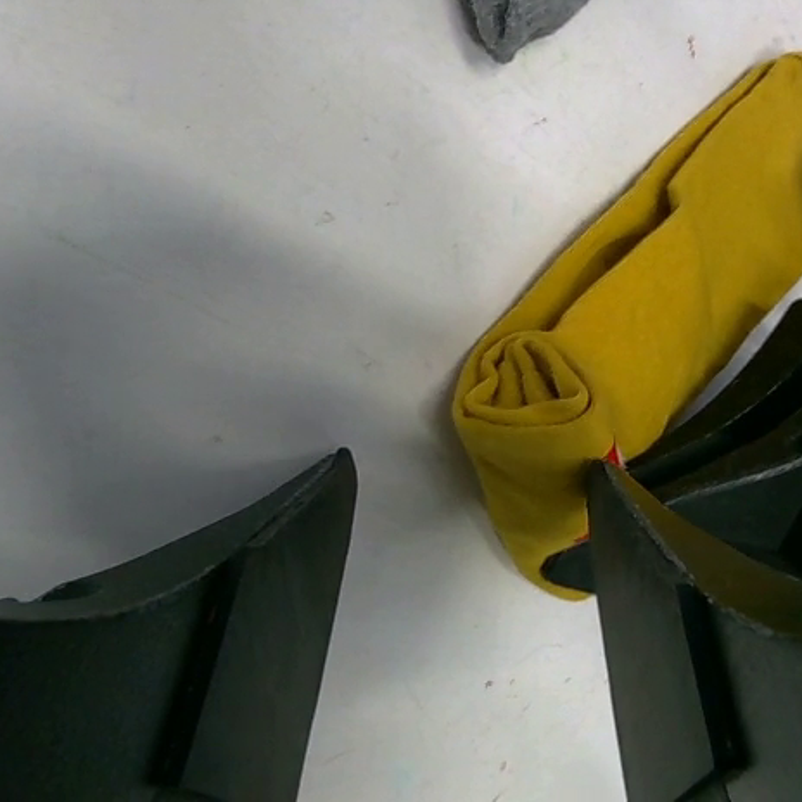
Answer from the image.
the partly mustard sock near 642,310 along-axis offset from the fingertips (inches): 2.3
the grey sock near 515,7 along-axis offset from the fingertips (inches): 2.2
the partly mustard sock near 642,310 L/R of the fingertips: right
